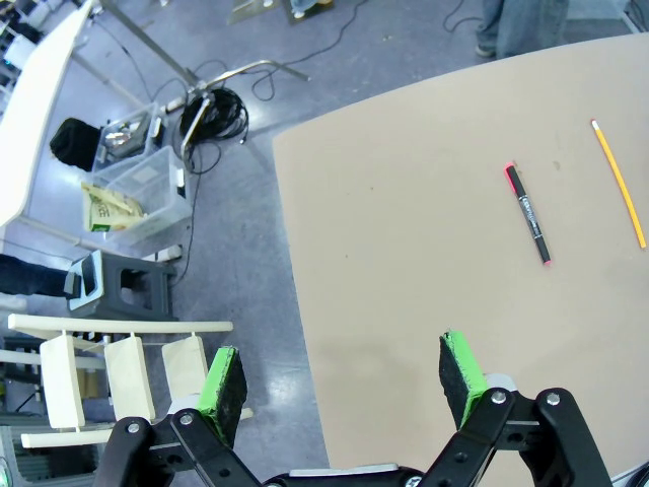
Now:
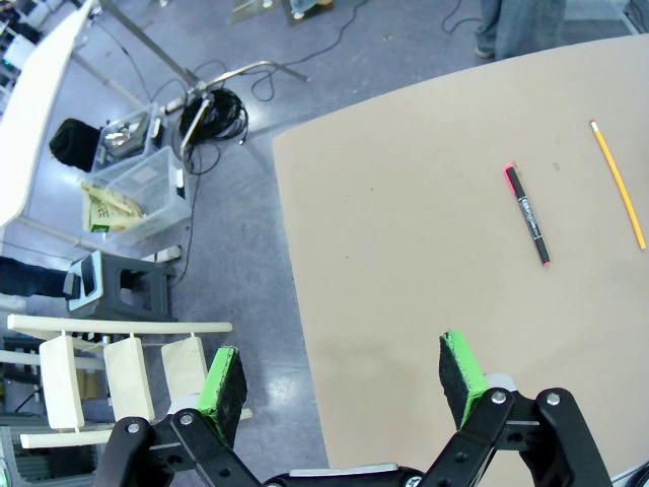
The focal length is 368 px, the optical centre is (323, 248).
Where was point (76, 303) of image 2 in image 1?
[77, 303]
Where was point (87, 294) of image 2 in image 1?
[88, 294]
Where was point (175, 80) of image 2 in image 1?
[176, 80]
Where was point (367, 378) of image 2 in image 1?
[367, 378]
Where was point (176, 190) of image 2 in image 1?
[177, 189]
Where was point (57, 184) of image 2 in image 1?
[57, 183]
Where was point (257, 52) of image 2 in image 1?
[257, 51]
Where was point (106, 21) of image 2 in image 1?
[107, 21]
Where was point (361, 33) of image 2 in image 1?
[361, 33]
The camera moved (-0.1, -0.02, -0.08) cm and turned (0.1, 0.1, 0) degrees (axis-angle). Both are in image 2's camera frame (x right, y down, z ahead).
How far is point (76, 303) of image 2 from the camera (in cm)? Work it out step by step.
Match in image 1: (77, 303)
Lens distortion: too large to triangulate
Depth ≈ 127.0 cm
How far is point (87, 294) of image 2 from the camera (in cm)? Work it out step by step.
Match in image 1: (88, 294)
Lens distortion: too large to triangulate
Depth ≈ 126.8 cm
